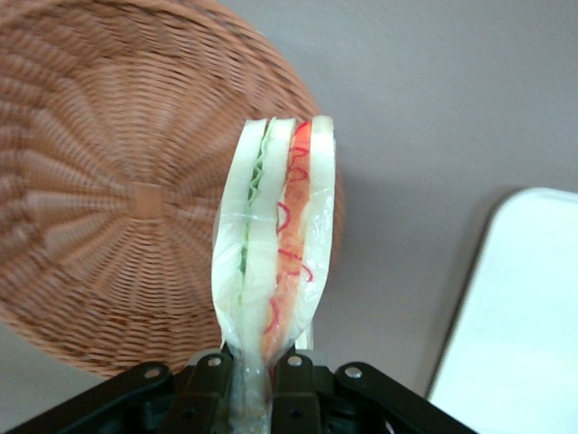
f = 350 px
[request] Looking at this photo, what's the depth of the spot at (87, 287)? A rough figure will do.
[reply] approximately 31 cm
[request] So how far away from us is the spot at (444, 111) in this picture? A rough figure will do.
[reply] approximately 27 cm
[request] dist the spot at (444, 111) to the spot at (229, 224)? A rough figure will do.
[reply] approximately 21 cm
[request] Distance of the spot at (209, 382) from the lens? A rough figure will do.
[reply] approximately 11 cm
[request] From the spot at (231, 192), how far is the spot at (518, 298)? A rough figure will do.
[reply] approximately 30 cm
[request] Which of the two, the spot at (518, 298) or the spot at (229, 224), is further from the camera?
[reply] the spot at (518, 298)
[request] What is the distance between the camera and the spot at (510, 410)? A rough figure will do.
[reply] approximately 35 cm
